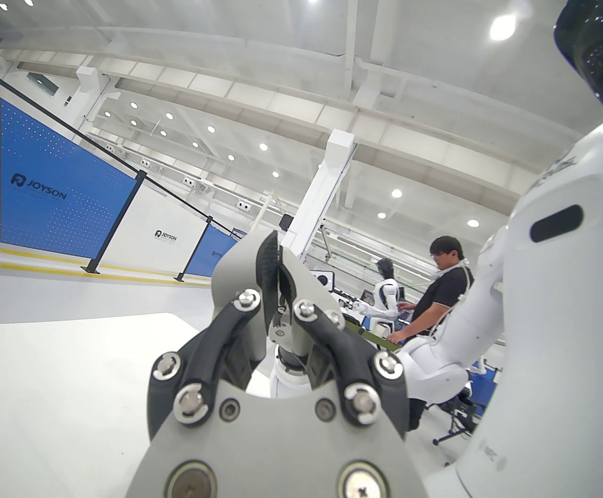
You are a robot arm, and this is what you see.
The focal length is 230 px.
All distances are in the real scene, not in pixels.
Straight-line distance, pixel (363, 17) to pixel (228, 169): 538.3 cm.
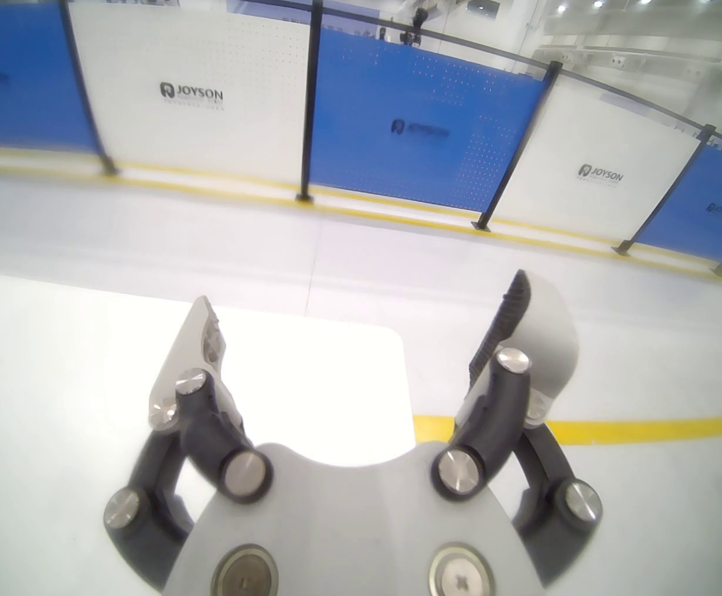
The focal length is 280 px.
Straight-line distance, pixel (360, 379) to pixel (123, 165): 257.3 cm.
